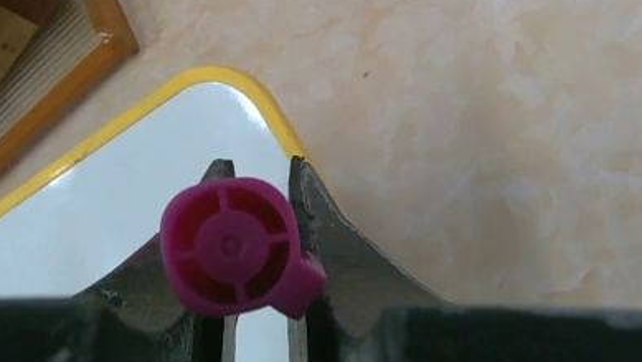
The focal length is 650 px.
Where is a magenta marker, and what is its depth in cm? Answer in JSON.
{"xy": [233, 252], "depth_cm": 7.8}
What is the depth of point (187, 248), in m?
0.077
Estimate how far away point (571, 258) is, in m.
0.300
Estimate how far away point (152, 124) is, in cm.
22.2
